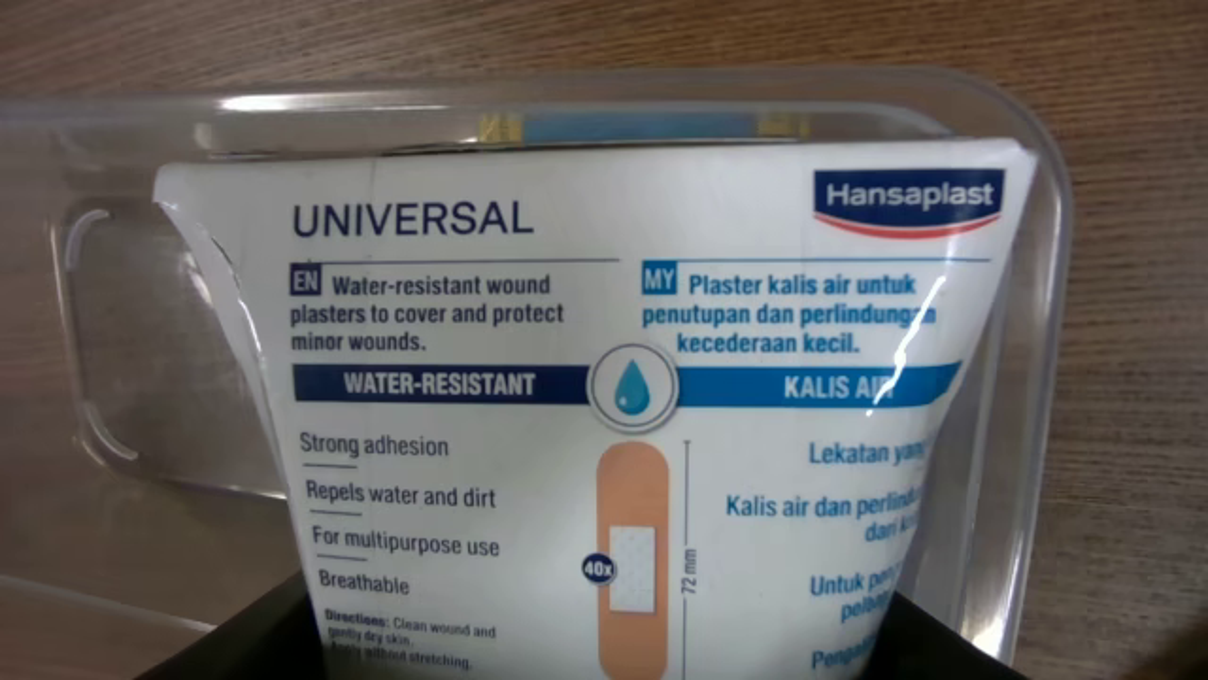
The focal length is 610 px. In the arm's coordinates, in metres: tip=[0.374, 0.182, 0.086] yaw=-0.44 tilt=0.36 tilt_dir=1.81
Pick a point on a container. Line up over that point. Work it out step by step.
Container: pixel (144, 535)
Where the gripper would land: (673, 404)
Gap right in the picture ≈ -0.221 m
Gap up in the picture ≈ -0.072 m
Picture right, in the arm's axes = (cos(yaw), sin(yaw)) = (cos(-0.44), sin(-0.44)) = (0.905, -0.426)
Picture up, in the arm's axes = (-sin(yaw), cos(yaw)) = (0.426, 0.905)
Move = gap right × picture right + gap up × picture up = -0.221 × (0.905, -0.426) + (-0.072) × (0.426, 0.905) = (-0.231, 0.029) m
Target = tip + move = (0.374, 0.182) + (-0.231, 0.029) = (0.143, 0.211) m
Length of the move = √((-0.231)² + 0.029²) = 0.233 m
Lined up already (within 0.02 m)? 0.233 ≥ 0.02, so no
